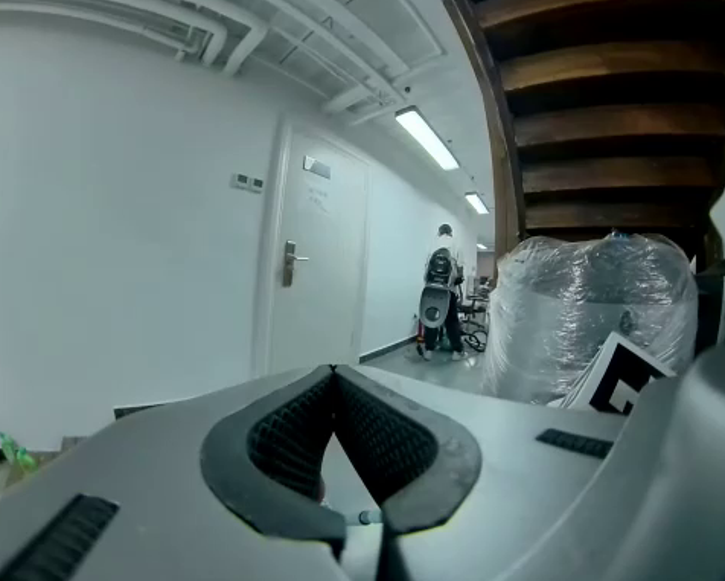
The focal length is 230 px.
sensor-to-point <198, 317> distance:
1.27 meters
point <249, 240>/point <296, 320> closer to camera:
point <249, 240>
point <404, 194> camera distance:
3.07 meters
